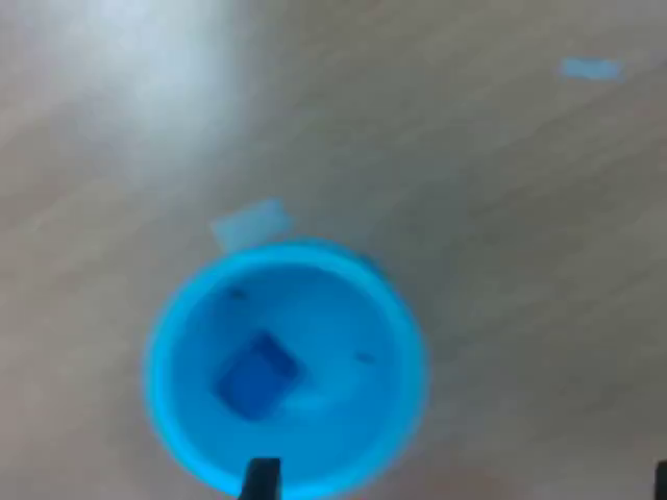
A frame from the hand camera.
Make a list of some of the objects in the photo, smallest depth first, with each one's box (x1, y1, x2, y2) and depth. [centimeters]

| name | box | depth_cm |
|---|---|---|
| light blue tape piece | [560, 57, 622, 80] | 27.9 |
| light blue tape piece | [211, 199, 292, 253] | 29.8 |
| blue bowl | [145, 243, 427, 500] | 30.4 |

